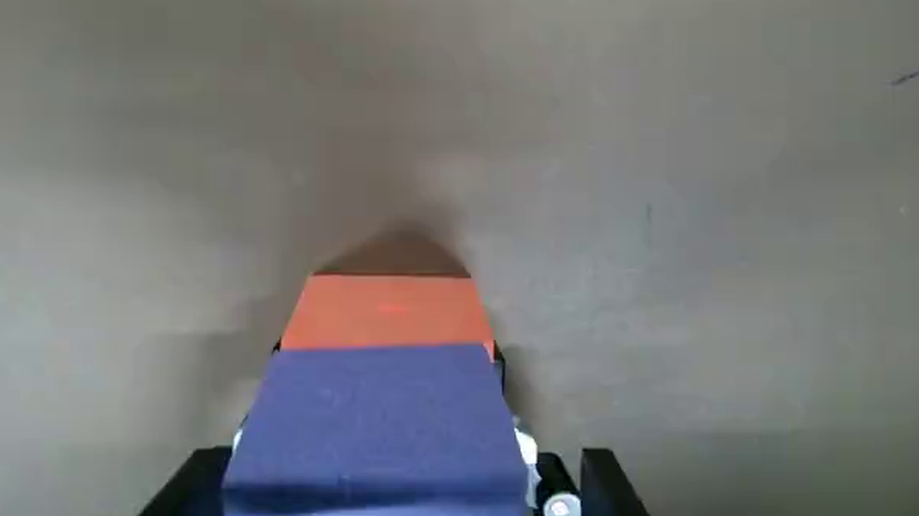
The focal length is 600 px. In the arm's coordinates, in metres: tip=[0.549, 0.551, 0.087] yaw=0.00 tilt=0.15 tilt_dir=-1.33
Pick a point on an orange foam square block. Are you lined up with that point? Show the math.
Orange foam square block: pixel (385, 309)
Spot straight below the gripper: (409, 453)
Offset right in the picture ≈ -0.008 m
Offset up in the picture ≈ 0.024 m
Picture right, in the arm's axes = (cos(yaw), sin(yaw)) = (cos(0.00), sin(0.00)) = (1.000, 0.000)
Picture up, in the arm's axes = (-sin(yaw), cos(yaw)) = (0.000, 1.000)
Move = offset right · picture right + offset up · picture up = -0.008 · (1.000, 0.000) + 0.024 · (0.000, 1.000) = (-0.008, 0.024) m
New position = tip + move = (0.549, 0.551) + (-0.008, 0.024) = (0.541, 0.575) m
Length of the move = √((-0.008)² + 0.024²) = 0.025 m
Lined up (within 0.02 m)? 0.025 ≥ 0.02, so no
